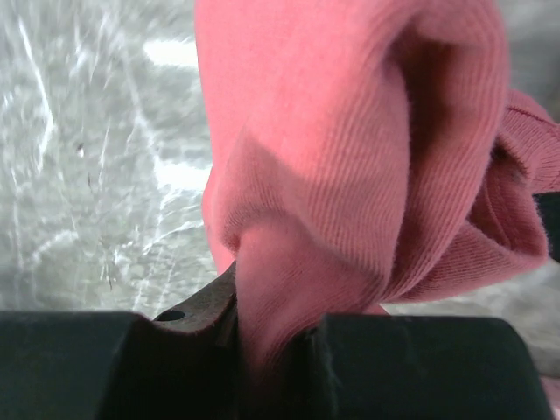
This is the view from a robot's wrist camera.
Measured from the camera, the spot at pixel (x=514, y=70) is 231 millimetres away.
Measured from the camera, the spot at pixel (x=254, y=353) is 73 millimetres away.
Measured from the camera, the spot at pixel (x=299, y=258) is 75 millimetres away.
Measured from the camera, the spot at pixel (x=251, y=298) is 79 millimetres away.
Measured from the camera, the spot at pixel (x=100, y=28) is 300 millimetres away.
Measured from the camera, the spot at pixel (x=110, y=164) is 354 millimetres away.
